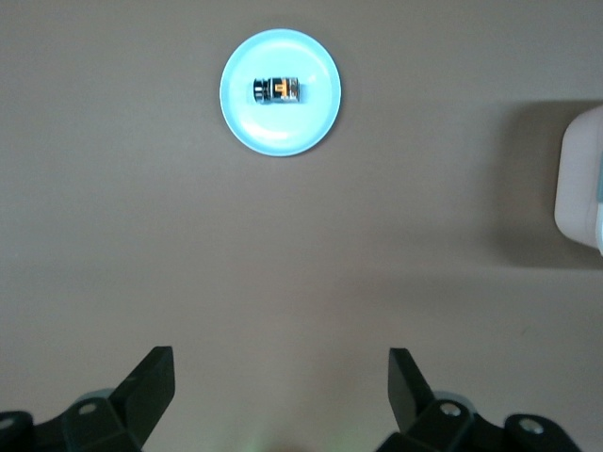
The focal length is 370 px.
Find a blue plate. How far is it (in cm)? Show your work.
Pixel: (275, 129)
Edge pixels: (280, 29), (280, 155)
Span in pixels = 155 - 29 = 126 px
Physical span: about 18.6 cm
Distance = focal length * physical span / span in pixels = 370 * 18.6 / 126 = 54.6 cm
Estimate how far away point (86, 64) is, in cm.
58.3
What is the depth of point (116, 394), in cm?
11.6
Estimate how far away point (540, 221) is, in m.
0.573
